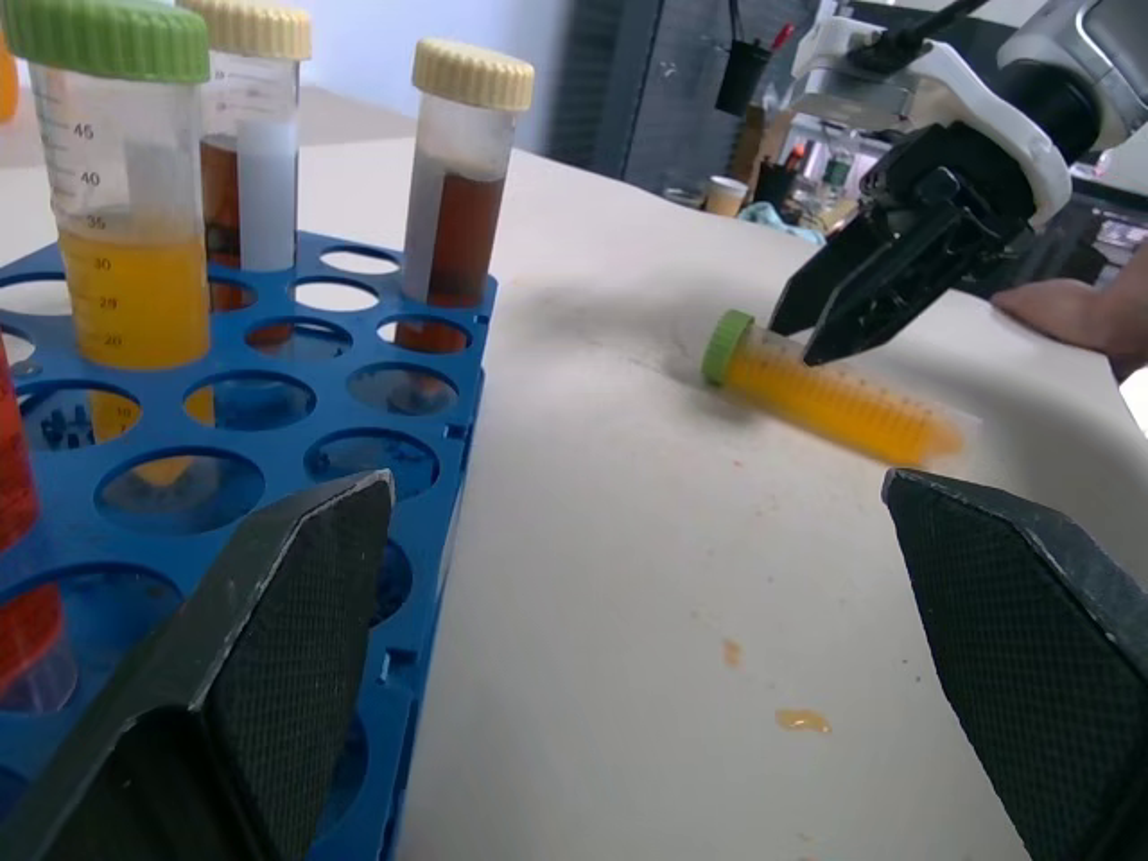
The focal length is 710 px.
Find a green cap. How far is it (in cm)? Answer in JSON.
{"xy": [736, 323], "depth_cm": 31.7}
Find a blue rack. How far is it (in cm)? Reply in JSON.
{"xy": [341, 402], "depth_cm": 17.1}
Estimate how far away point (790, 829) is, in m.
0.146
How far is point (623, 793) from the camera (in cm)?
14.6
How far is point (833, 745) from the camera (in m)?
0.166
